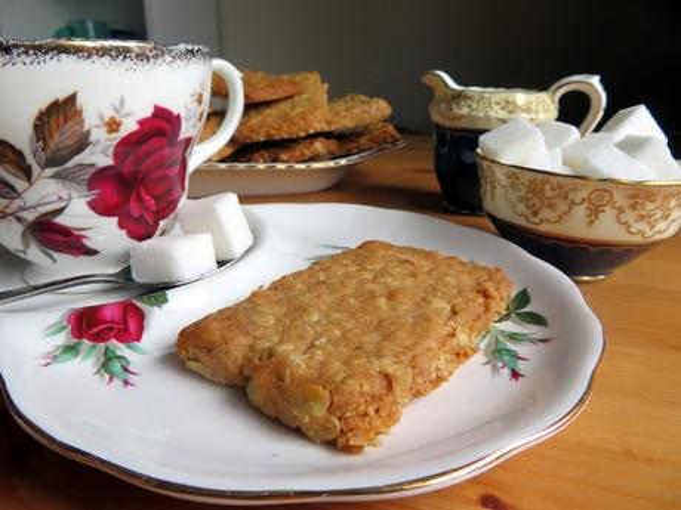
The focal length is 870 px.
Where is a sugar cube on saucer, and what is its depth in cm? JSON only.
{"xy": [172, 257], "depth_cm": 26.8}
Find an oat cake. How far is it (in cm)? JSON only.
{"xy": [350, 339], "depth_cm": 23.9}
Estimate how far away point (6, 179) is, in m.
0.258
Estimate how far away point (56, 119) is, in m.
0.254
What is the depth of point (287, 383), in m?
0.226
